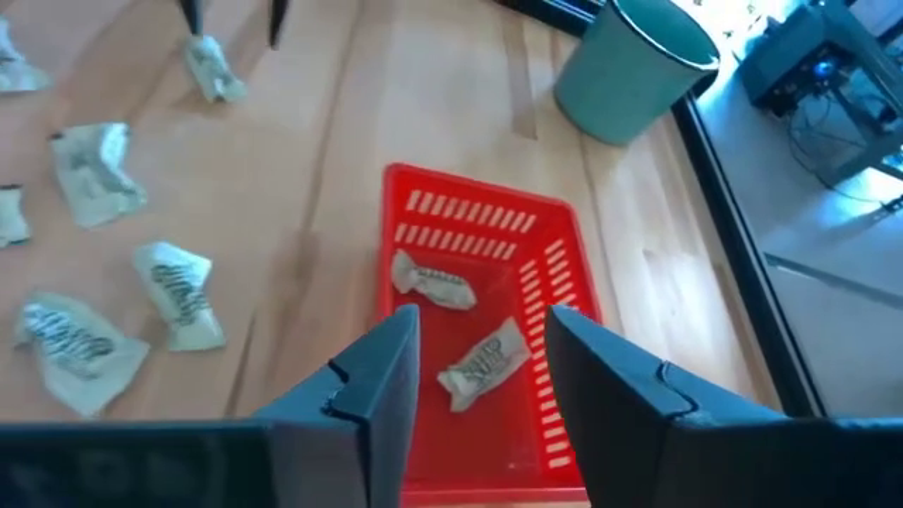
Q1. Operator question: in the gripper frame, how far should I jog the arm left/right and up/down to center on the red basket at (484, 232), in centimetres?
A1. The gripper should go 1.0 centimetres right and 2.8 centimetres down.

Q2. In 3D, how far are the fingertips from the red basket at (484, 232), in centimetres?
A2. 16.2 centimetres in a straight line.

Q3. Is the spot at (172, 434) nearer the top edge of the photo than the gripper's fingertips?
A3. No.

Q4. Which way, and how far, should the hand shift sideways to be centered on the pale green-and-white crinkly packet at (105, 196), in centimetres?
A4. 17.6 centimetres left, approximately.

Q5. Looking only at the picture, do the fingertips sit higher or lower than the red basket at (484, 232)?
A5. In the picture, the fingertips appear lower than the red basket at (484, 232).

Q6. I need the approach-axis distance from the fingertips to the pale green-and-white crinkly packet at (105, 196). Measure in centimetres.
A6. Roughly 11.8 centimetres.

